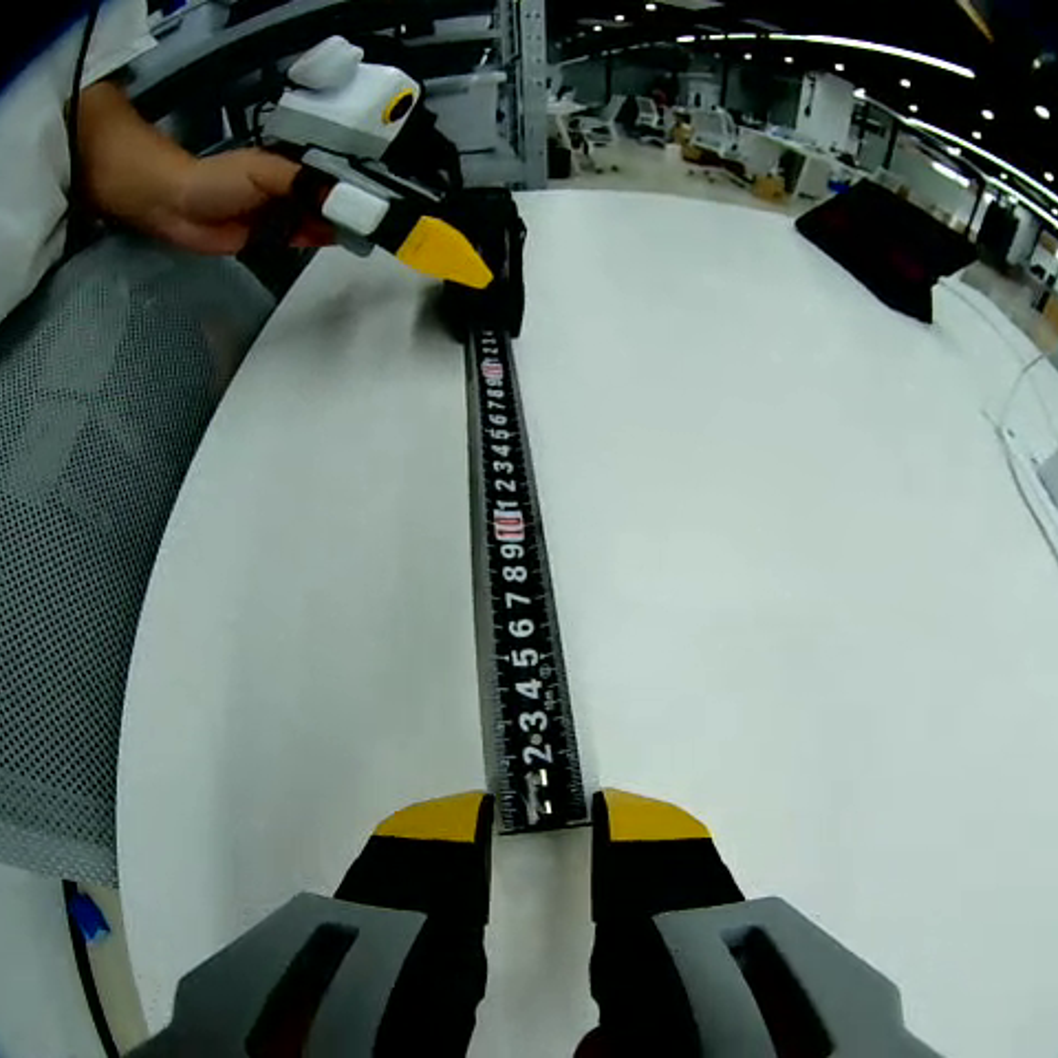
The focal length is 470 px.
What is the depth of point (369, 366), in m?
0.234
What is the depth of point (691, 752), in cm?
13.5
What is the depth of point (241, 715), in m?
0.138
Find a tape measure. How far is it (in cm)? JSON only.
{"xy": [532, 754], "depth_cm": 12.3}
